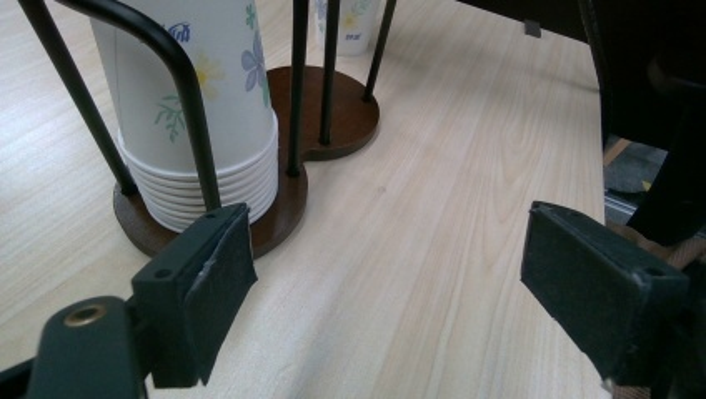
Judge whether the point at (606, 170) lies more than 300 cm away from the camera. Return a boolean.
False
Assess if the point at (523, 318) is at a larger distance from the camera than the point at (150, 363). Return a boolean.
True
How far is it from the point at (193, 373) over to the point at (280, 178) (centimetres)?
16.0
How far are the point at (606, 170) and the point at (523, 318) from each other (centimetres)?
148.0
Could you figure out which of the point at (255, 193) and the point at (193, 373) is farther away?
point at (255, 193)
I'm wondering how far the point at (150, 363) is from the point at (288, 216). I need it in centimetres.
14.0
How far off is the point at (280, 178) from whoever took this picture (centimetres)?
22.0
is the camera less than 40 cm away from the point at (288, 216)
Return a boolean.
True
